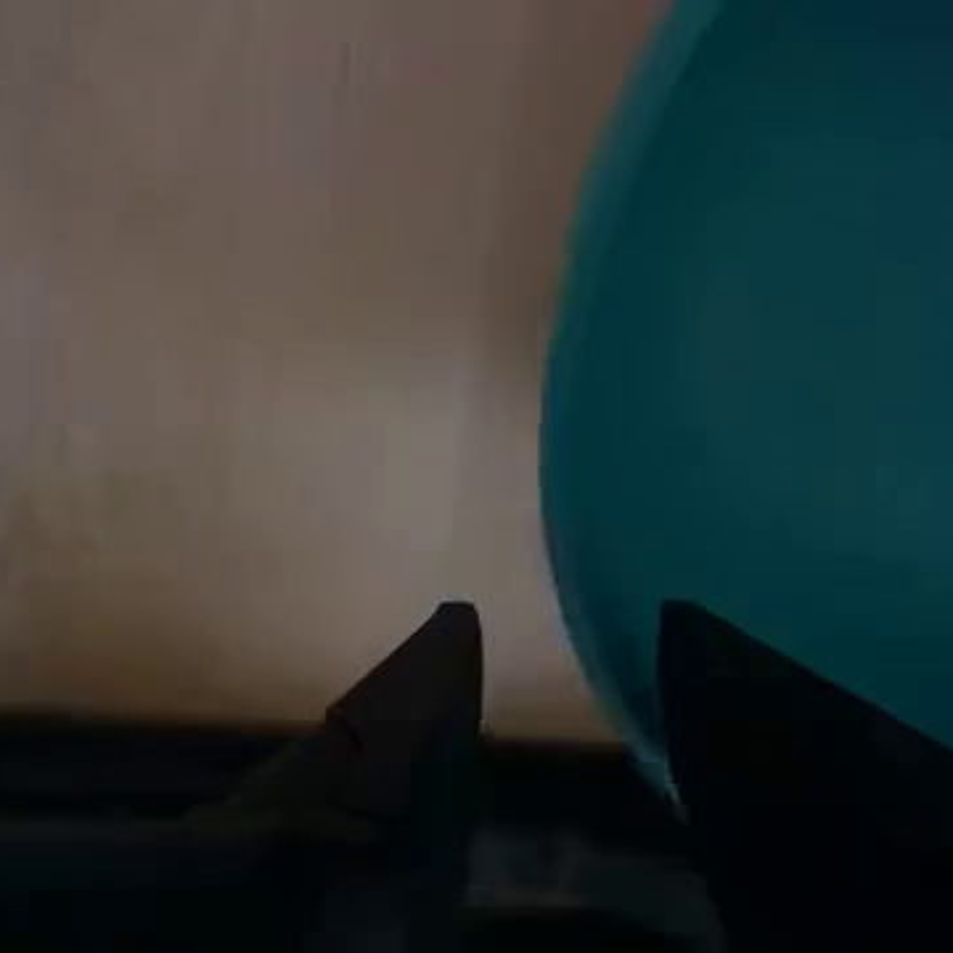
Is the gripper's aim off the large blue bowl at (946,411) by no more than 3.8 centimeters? No.
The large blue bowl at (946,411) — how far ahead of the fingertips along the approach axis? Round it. 5 centimeters.
